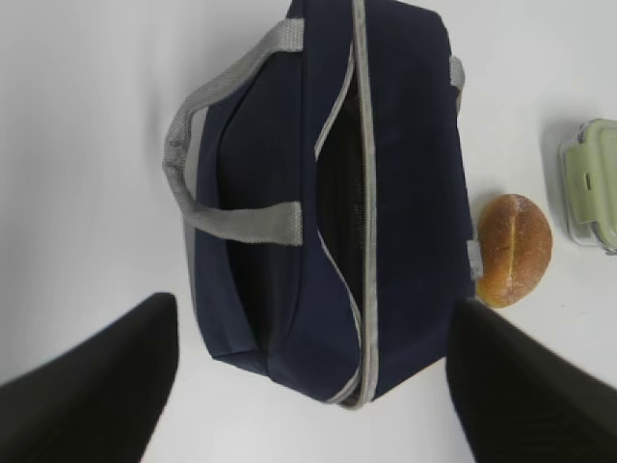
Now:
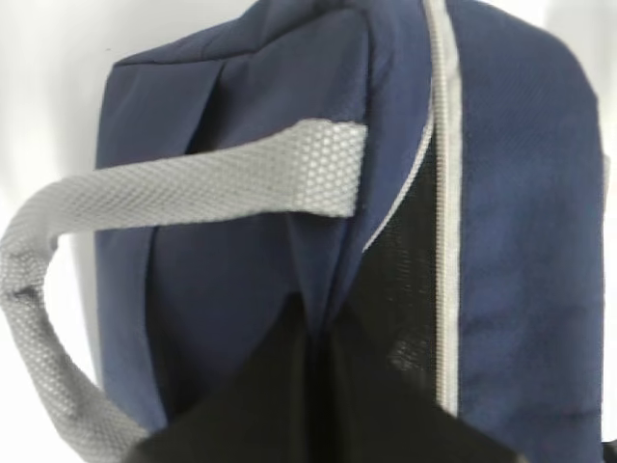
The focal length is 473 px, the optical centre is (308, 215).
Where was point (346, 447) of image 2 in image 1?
on the gripper
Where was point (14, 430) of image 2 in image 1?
[133, 300]
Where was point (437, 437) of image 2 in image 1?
on the gripper
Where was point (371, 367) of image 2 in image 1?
on the gripper
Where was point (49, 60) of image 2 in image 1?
[198, 77]
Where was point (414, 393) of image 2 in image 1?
on the gripper
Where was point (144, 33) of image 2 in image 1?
hidden
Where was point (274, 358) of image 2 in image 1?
on the gripper
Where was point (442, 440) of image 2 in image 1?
on the gripper
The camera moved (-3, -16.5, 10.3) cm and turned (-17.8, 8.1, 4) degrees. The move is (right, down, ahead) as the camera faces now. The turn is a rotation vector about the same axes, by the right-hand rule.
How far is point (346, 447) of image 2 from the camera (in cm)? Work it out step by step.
Same point in image 1: it moves with the camera, so can't triangulate
Estimated depth ≈ 6.5 cm
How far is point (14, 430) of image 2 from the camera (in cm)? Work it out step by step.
Same point in image 1: (133, 300)
Lens distortion: small
Corrected for the turn = (133, 300) rotated by (17.8, -8.1, -4) degrees = (56, 167)
Parallax in y = 167 − 430 = -263 px
Pixels from centre = 167 − 215 = -48 px
Depth = (focal length × move down − pixels from centre × move ahead) ÷ parallax = (473 × (-16.5) − (-48) × 10.3) ÷ (-263) = (-7804.5 − (-494.4)) ÷ (-263) = -7310.1 ÷ (-263) = 27.8 cm
